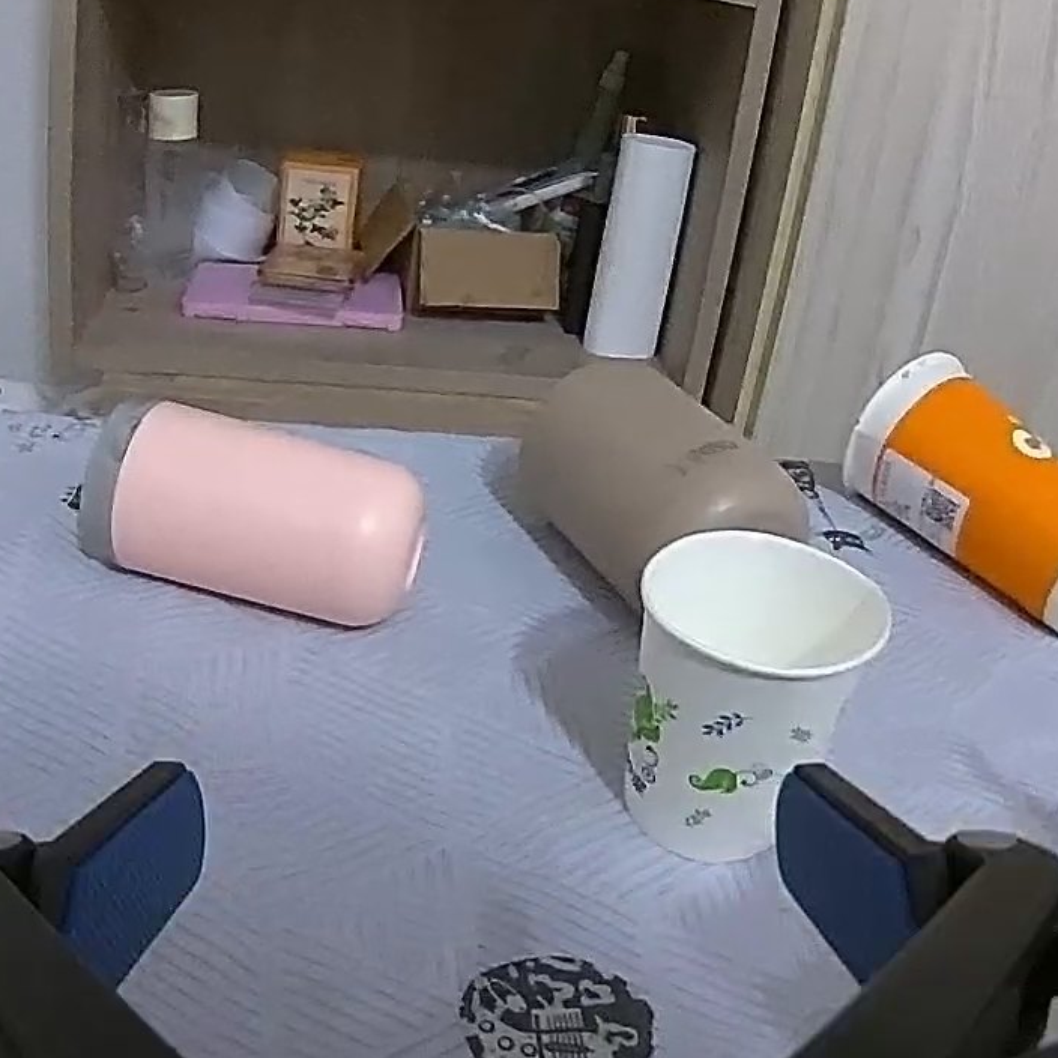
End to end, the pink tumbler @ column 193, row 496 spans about 0.118 m.
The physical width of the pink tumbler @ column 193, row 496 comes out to 0.059 m.
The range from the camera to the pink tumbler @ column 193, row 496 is 0.372 m.
